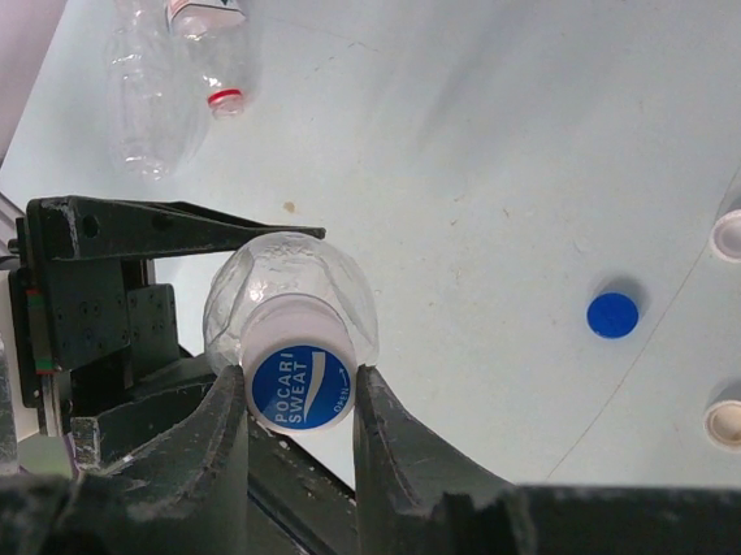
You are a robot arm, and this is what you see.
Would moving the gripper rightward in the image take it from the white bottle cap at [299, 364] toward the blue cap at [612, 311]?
yes
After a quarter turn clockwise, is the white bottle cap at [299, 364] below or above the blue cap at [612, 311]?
above
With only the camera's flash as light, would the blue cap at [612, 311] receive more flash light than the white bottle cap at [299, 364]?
no
